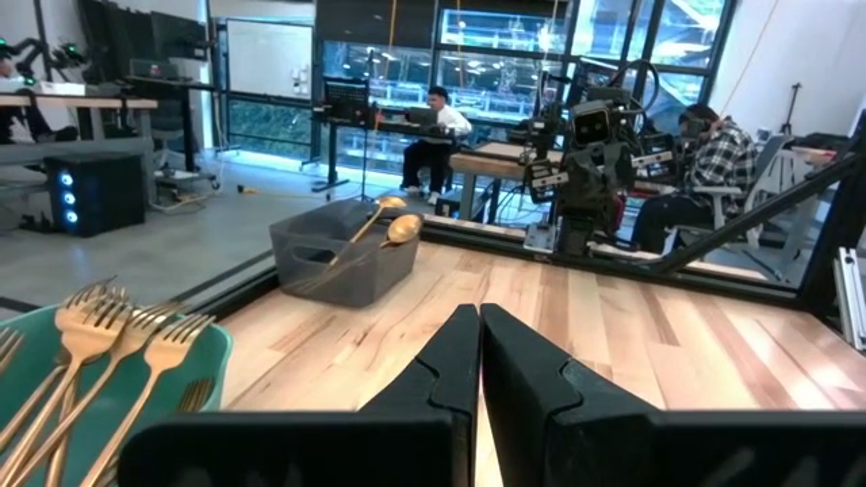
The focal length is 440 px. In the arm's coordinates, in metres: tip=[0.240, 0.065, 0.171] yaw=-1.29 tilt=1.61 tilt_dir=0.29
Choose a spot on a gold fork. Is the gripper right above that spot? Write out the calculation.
Gold fork: pixel (167, 351)
Going straight down, the gripper lands: below the picture
Gap right in the picture ~ -0.169 m
Gap up in the picture ~ 0.141 m
Picture right, in the arm's axes = (cos(yaw), sin(yaw)) = (cos(-1.29), sin(-1.29)) = (0.277, -0.961)
Picture up, in the arm's axes = (-sin(yaw), cos(yaw)) = (0.961, 0.277)
Move = gap right * picture right + gap up * picture up = -0.169 * (0.277, -0.961) + 0.141 * (0.961, 0.277) = (0.089, 0.201) m
Goal = tip + move = (0.240, 0.065) + (0.089, 0.201) = (0.329, 0.266) m
Length of the move = sqrt(0.089**2 + 0.201**2) = 0.220 m
Lined up (within 0.02 m)? 0.220 >= 0.02, so no
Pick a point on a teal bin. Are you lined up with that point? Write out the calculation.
Teal bin: pixel (206, 363)
Going straight down, the gripper lands: below the picture
Gap right in the picture ~ -0.154 m
Gap up in the picture ~ 0.159 m
Picture right, in the arm's axes = (cos(yaw), sin(yaw)) = (cos(-1.29), sin(-1.29)) = (0.277, -0.961)
Picture up, in the arm's axes = (-sin(yaw), cos(yaw)) = (0.961, 0.277)
Move = gap right * picture right + gap up * picture up = -0.154 * (0.277, -0.961) + 0.159 * (0.961, 0.277) = (0.110, 0.192) m
Goal = tip + move = (0.240, 0.065) + (0.110, 0.192) = (0.350, 0.257) m
Length of the move = sqrt(0.110**2 + 0.192**2) = 0.221 m
Lined up (within 0.02 m)? 0.221 >= 0.02, so no
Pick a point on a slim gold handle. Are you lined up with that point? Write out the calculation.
Slim gold handle: pixel (22, 414)
Going straight down, the gripper lands: below the picture
Gap right in the picture ~ -0.229 m
Gap up in the picture ~ 0.104 m
Picture right, in the arm's axes = (cos(yaw), sin(yaw)) = (cos(-1.29), sin(-1.29)) = (0.277, -0.961)
Picture up, in the arm's axes = (-sin(yaw), cos(yaw)) = (0.961, 0.277)
Move = gap right * picture right + gap up * picture up = -0.229 * (0.277, -0.961) + 0.104 * (0.961, 0.277) = (0.037, 0.249) m
Goal = tip + move = (0.240, 0.065) + (0.037, 0.249) = (0.277, 0.314) m
Length of the move = sqrt(0.037**2 + 0.249**2) = 0.252 m
Lined up (within 0.02 m)? 0.252 >= 0.02, so no
